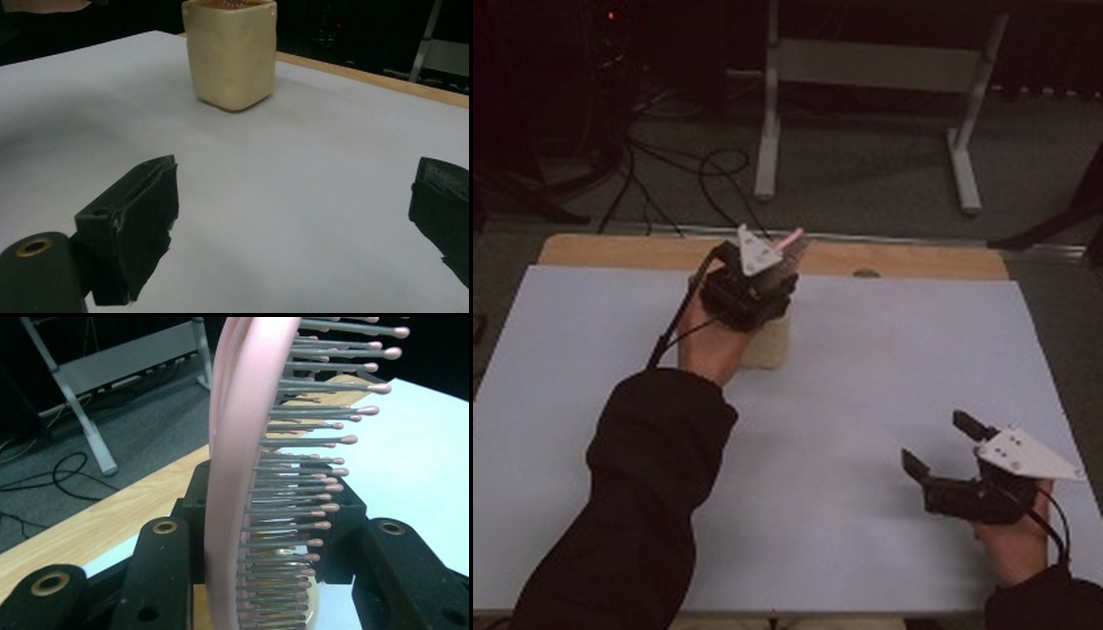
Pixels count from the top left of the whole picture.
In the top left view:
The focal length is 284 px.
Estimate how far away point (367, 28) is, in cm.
167.8
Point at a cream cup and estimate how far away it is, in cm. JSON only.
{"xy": [229, 52], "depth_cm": 28.6}
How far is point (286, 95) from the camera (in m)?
0.37
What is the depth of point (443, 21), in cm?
143.3
